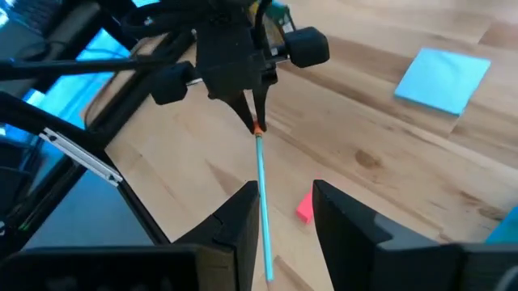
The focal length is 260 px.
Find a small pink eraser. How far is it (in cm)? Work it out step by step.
Pixel: (304, 209)
Endpoints: (304, 196), (304, 222)
Size in pixels = 222 − 196 = 26 px
Actual size ≈ 3.1 cm
Depth = focal length × actual size ÷ size in pixels = 260 × 3.1 ÷ 26 = 31.0 cm
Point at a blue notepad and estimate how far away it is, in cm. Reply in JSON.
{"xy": [445, 73], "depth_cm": 31.3}
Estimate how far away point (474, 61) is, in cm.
30.5
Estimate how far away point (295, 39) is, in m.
0.270
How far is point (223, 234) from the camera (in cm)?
6.3
